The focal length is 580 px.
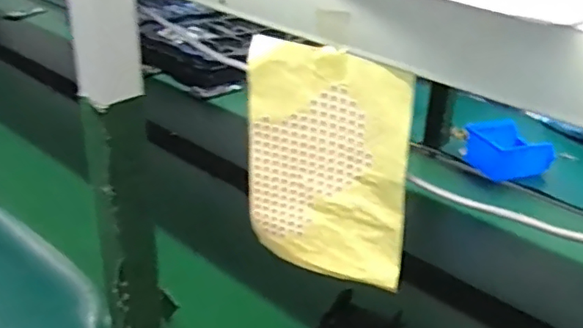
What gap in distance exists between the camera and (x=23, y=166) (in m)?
1.202

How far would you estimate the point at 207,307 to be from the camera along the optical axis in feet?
2.626

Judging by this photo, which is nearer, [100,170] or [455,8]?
[455,8]

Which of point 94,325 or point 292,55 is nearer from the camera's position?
point 292,55

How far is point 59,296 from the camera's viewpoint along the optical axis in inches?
30.51

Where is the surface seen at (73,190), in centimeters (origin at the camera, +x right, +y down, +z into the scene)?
(-43.3, 5.1, 122.1)

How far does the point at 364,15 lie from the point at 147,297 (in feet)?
1.388

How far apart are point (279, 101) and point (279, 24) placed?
0.054m

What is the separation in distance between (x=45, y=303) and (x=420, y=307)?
47.9 cm

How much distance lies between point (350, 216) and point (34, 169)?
0.954m

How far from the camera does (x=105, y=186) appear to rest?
57.1 centimetres

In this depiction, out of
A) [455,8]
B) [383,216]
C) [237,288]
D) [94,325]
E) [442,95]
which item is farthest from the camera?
[442,95]

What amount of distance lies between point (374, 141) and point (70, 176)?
3.212ft

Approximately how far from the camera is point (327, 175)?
425 millimetres

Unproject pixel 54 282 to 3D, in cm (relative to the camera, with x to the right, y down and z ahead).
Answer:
(-30.2, 15.1, 79.3)

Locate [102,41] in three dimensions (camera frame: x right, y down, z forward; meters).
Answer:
(-0.227, -0.149, 0.723)

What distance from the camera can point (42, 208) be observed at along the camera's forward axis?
4.015 feet

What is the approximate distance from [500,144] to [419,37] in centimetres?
79.0

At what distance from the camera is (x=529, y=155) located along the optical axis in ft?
3.354

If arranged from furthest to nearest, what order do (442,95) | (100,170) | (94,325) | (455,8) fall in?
(442,95) → (94,325) → (100,170) → (455,8)

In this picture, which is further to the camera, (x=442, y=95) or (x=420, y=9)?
(x=442, y=95)

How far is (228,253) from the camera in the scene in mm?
1057

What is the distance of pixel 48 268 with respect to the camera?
812mm
